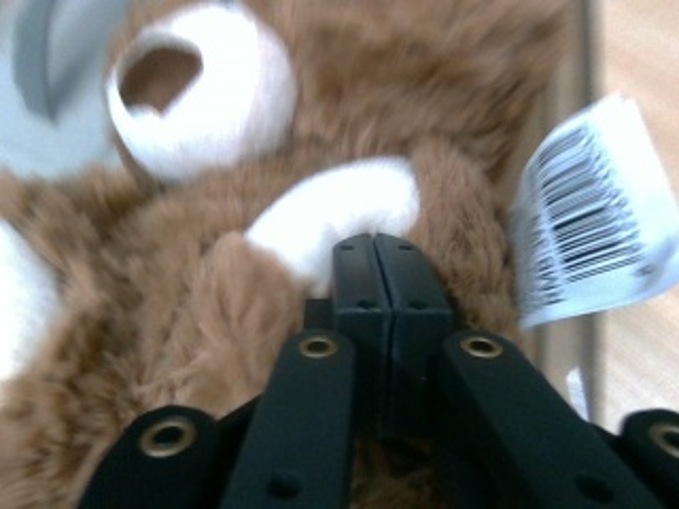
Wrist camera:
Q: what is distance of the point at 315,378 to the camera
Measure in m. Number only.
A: 0.065
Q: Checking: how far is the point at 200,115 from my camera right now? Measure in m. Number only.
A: 0.136
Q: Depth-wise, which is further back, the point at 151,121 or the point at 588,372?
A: point at 588,372
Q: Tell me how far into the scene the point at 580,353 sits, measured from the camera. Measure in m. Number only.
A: 0.208
